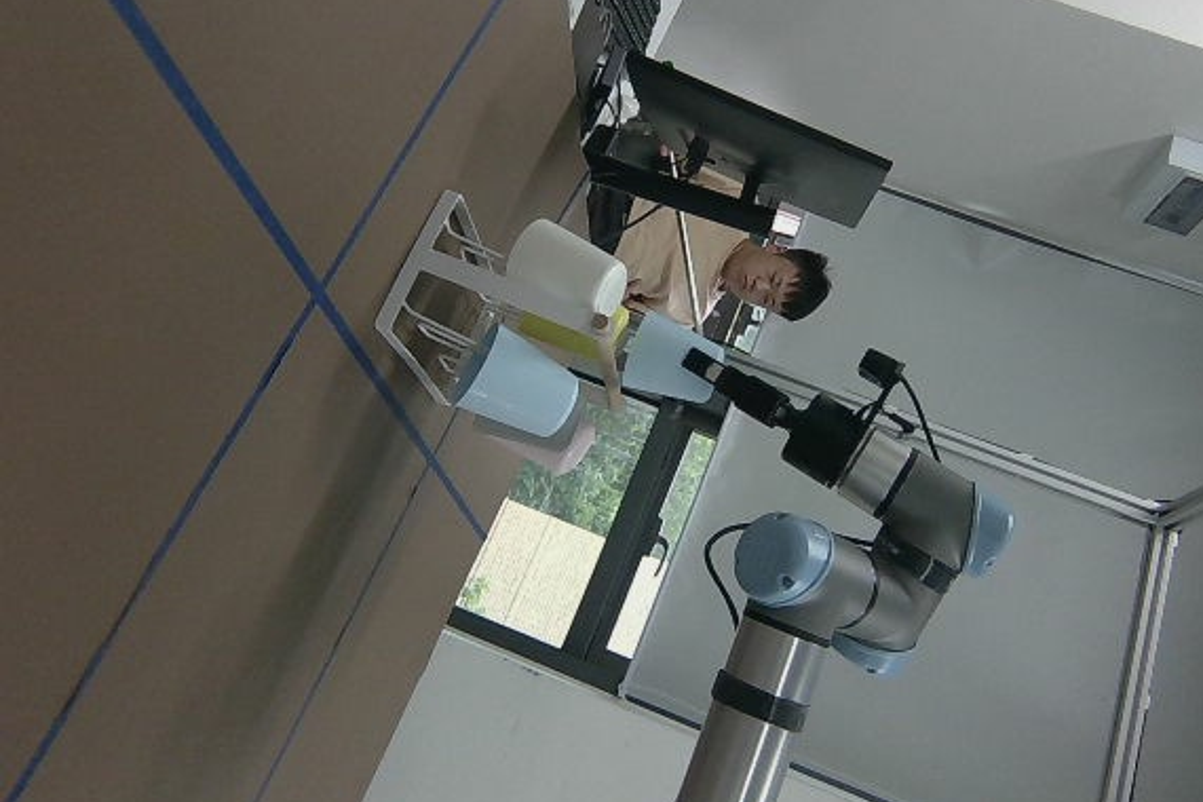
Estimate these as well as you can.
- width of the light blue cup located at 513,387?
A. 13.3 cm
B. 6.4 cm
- B. 6.4 cm
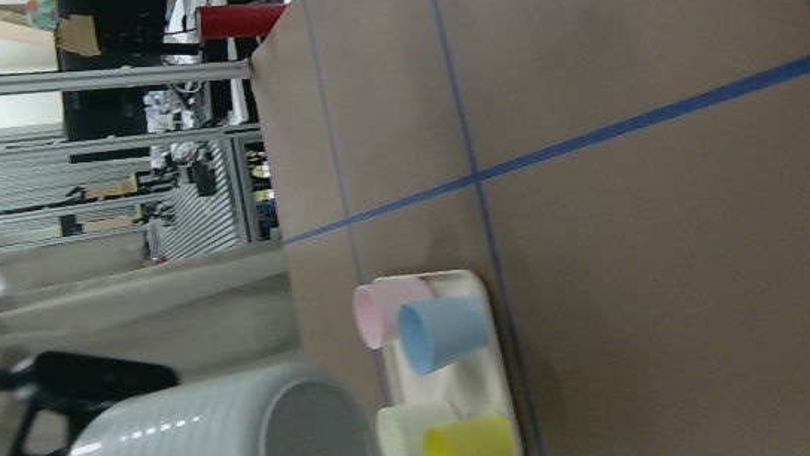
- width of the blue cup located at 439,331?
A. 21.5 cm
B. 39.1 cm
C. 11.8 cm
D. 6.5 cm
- D. 6.5 cm
